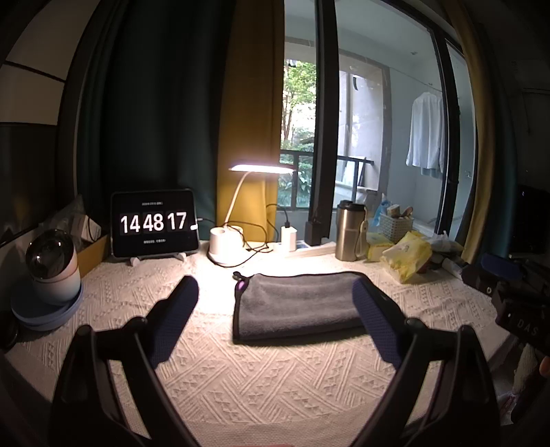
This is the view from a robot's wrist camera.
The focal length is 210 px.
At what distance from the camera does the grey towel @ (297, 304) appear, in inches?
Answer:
Looks like 15 in.
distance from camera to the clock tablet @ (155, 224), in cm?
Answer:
Roughly 51 cm from the viewpoint.
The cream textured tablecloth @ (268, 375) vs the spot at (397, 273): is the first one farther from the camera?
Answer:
No.
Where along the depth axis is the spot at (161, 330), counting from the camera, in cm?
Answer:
It's about 7 cm away.
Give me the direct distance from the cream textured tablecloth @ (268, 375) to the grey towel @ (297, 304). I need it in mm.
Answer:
Looks like 161 mm.
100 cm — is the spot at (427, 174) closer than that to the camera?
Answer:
No.
